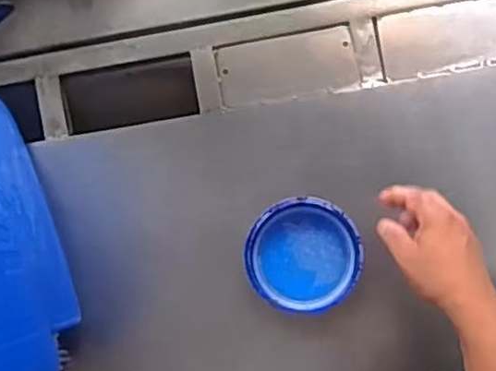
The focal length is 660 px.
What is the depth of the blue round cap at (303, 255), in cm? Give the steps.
Opposite edges: (244, 255), (364, 255)
True size ≈ 13.2 cm
Size in the image = 364 − 244 = 120 px
Depth = focal length × true size / size in the image = 660 × 13.2 / 120 = 72.6 cm
